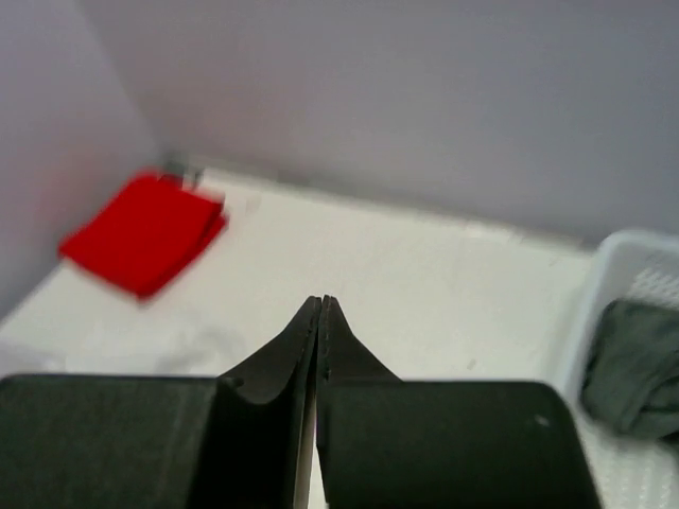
How far does the camera sit from the spot at pixel 364,455? Answer in a sentence.
Answer: It's 1.2 inches away.
Estimate the real-world distance between the spot at pixel 343,67 and the spot at pixel 207,66. Answer in a sentence.
Answer: They're about 10.1 inches apart.
How much is the distance from the spot at pixel 254,417 to the spot at pixel 248,37? Tell me briefly.
Answer: ~26.5 inches
how far behind the spot at pixel 343,67, depth-wise, is the spot at pixel 207,66? Tell me briefly.
Answer: 4.3 inches.
Checking: how far is the spot at pixel 254,417 from my camera right now? Tell me briefly.
Answer: Maybe 1.8 inches.
Estimate depth: the spot at pixel 248,37. Answer in a sentence.
Answer: The spot at pixel 248,37 sits about 24.0 inches away.
